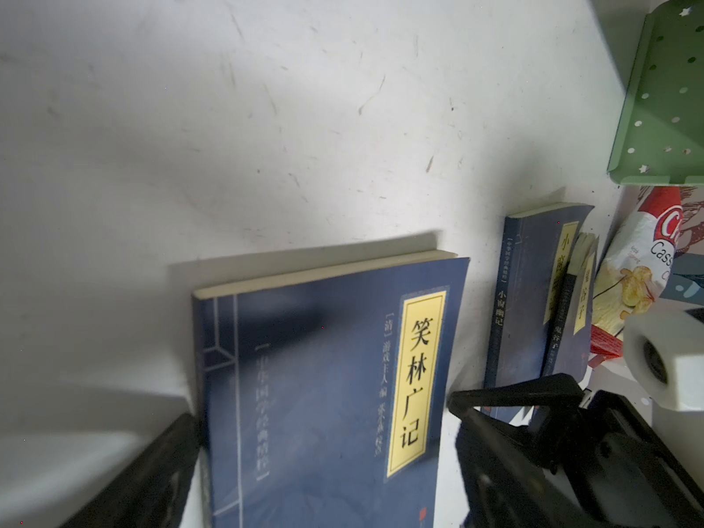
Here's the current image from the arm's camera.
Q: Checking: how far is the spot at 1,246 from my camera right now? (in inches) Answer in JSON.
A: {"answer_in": 2.1}
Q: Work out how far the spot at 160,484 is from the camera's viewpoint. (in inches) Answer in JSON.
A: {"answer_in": 2.8}
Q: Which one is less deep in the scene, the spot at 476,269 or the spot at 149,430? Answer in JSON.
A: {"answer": "spot at 149,430"}
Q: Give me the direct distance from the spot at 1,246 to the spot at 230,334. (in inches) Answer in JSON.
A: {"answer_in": 2.0}
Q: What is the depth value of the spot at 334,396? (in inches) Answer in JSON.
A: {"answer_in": 4.6}
